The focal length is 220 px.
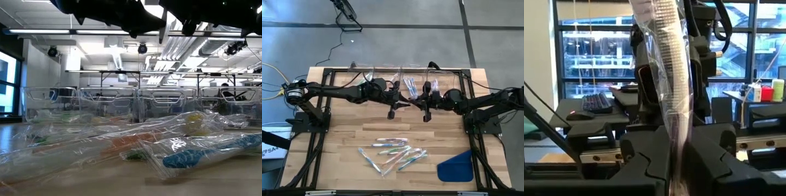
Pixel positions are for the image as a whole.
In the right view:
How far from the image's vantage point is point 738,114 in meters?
2.457

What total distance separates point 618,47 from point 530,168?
297.4 centimetres

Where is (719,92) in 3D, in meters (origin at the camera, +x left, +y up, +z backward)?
(-1.069, 0.090, -3.592)

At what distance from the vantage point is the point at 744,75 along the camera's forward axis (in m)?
3.533

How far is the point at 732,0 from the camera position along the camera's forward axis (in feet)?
10.862

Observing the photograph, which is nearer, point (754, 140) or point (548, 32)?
point (754, 140)

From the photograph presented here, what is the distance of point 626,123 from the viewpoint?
40.05 inches

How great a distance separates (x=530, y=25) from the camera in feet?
10.375

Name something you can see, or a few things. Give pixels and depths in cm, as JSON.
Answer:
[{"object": "wrapped toothbrush", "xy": [669, 96], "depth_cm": 9.3}]

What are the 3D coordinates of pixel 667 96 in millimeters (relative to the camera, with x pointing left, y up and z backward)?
(-5, 1, -94)

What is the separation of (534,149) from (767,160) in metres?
3.142

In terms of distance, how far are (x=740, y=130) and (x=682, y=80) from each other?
4.15 inches

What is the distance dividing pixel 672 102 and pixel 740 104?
2484 mm

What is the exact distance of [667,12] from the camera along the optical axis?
9.0 cm

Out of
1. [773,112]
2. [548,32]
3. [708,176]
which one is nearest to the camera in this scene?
[708,176]

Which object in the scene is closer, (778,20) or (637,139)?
(637,139)

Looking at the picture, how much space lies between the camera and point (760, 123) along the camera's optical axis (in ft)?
0.561

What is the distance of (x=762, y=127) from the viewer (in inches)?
6.71
